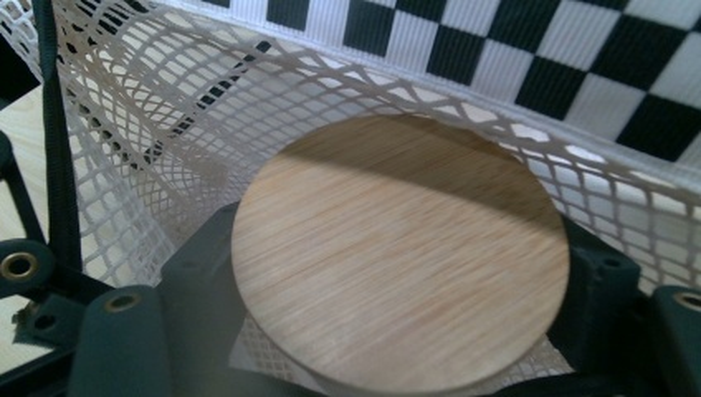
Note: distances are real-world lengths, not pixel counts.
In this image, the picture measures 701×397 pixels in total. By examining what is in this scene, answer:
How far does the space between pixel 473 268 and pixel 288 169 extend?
0.124 ft

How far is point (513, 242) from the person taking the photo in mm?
63

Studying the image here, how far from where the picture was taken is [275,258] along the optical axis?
62mm

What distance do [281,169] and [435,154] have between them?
0.03m

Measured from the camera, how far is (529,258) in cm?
6.2

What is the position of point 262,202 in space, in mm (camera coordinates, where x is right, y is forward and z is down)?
(-16, 66, 1)

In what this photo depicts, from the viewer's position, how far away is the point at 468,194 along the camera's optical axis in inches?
2.63

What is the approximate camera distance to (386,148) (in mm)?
71

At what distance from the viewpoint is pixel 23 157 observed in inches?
11.89

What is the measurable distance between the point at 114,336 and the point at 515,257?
65 millimetres

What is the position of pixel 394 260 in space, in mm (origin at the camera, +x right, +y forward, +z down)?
(8, 61, 11)

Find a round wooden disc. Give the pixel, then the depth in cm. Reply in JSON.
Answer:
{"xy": [400, 255], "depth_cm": 6.2}

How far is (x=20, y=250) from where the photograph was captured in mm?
73

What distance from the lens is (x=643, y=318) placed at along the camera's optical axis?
0.06m
